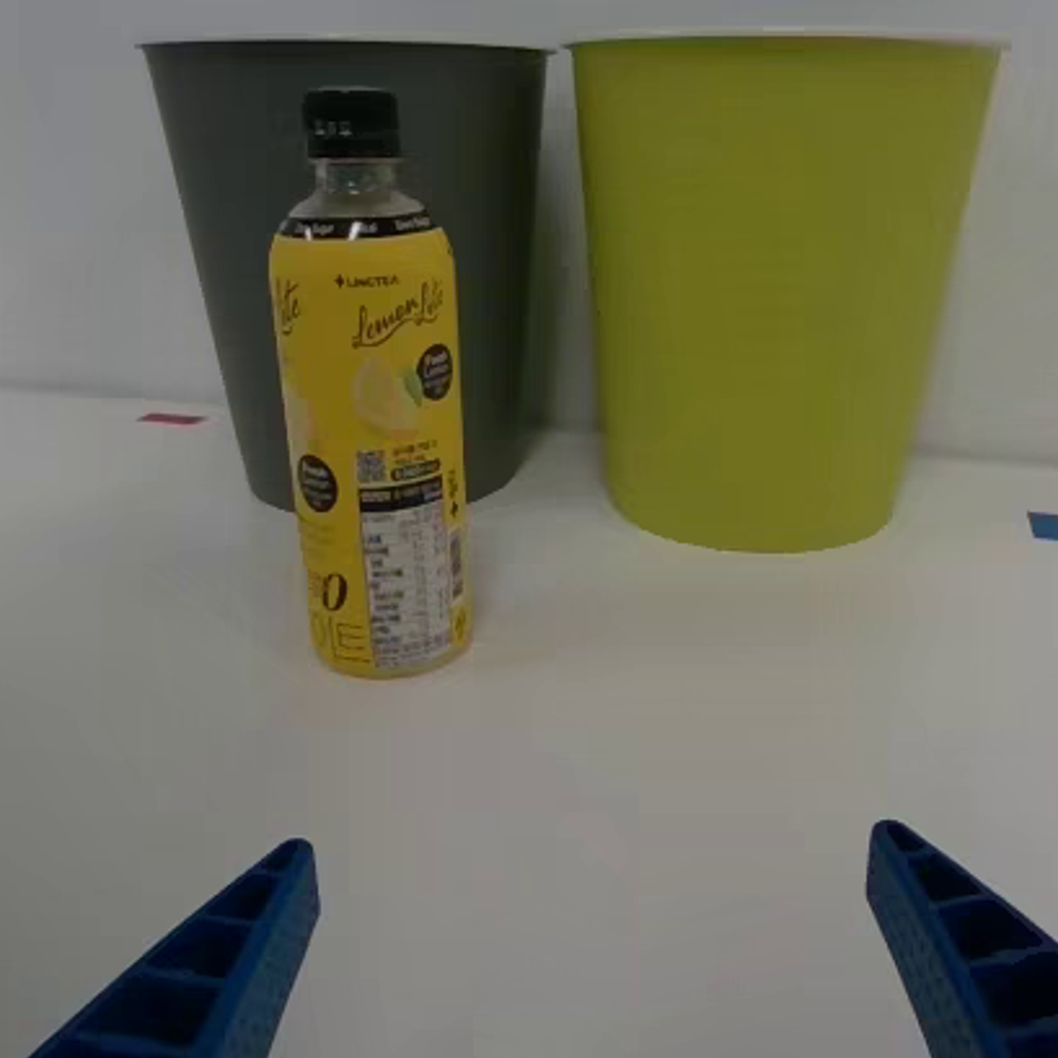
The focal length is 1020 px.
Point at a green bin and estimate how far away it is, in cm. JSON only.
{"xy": [777, 280], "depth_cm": 43.8}
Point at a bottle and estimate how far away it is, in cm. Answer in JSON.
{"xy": [371, 422], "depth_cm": 34.3}
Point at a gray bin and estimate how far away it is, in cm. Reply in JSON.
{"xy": [479, 254], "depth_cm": 49.3}
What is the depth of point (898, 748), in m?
0.352
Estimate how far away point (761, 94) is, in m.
0.398
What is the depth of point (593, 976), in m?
0.261
